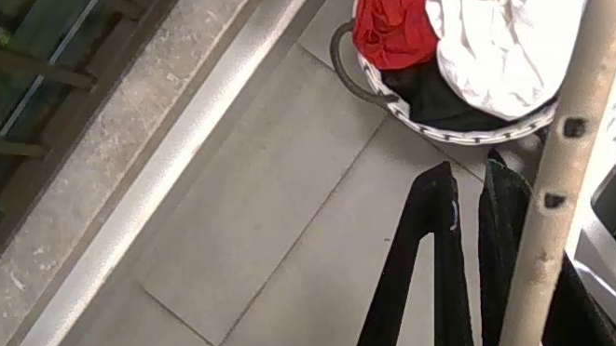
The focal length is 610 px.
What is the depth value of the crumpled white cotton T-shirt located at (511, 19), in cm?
76.4 cm

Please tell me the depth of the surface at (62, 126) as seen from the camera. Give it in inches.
39.4 in

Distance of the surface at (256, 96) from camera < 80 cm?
no

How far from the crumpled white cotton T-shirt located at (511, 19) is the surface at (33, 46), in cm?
63.3 cm

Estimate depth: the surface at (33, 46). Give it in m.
0.889 m

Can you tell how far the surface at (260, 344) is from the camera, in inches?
49.6 in

